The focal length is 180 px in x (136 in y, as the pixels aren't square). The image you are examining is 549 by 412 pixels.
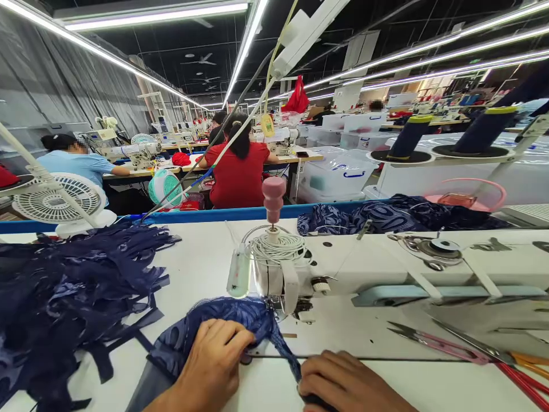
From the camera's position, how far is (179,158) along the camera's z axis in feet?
4.26

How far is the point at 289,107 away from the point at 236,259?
5.857 feet

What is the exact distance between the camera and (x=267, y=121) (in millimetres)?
393

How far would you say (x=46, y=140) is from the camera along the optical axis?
781 millimetres

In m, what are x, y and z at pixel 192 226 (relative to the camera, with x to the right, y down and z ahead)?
(-0.276, 0.096, 0.568)

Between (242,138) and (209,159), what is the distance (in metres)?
0.27

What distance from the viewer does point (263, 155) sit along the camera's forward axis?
3.575ft

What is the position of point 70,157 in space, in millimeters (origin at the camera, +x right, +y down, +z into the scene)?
(-1209, -394, 799)

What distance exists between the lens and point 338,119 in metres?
3.83

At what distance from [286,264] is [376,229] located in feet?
1.06

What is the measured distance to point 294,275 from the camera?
181 millimetres

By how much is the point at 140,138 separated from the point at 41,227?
1.28m

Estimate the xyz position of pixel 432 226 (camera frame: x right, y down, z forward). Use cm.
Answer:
(27.9, 5.0, 42.5)

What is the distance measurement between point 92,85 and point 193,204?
183.86 inches

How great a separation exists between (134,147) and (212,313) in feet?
5.08

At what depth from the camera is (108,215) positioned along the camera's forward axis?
570 millimetres

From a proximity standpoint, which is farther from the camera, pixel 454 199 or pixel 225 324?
pixel 454 199

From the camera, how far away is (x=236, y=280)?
0.22 m

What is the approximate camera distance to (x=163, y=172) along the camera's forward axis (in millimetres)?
1035
